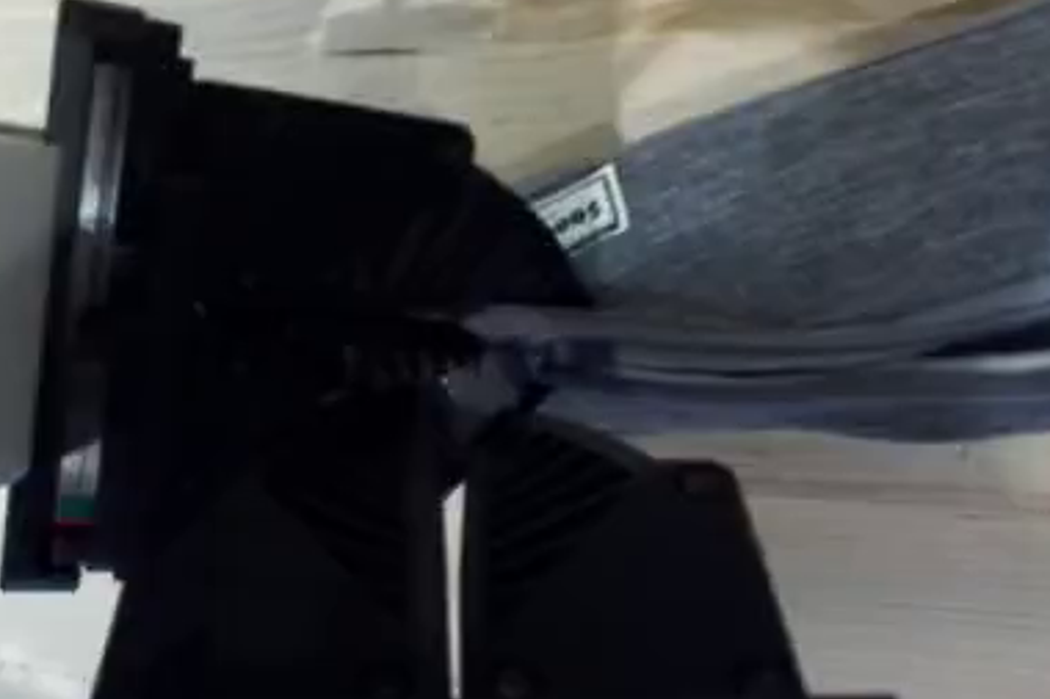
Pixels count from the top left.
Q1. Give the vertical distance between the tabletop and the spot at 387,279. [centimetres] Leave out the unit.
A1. 13.0

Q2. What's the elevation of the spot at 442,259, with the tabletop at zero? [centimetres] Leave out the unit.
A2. 12.1

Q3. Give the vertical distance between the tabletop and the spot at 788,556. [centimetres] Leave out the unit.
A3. 0.0

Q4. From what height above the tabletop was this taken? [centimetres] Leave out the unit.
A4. 30.8

